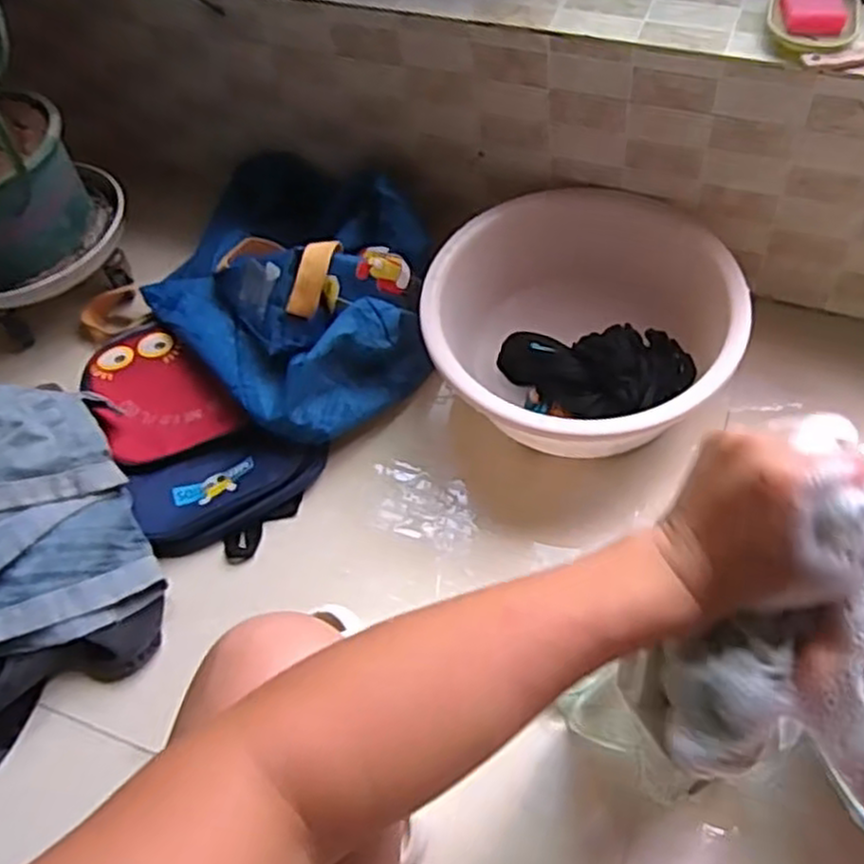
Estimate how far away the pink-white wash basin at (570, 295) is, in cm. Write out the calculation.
Edges: (420, 322), (753, 322)
Real size ~ 42.0 cm
Size in pixels = 753 - 420 = 333 px
Focal length ~ 760 px
Depth = focal length * real size / size in pixels = 760 * 42.0 / 333 = 95.9 cm
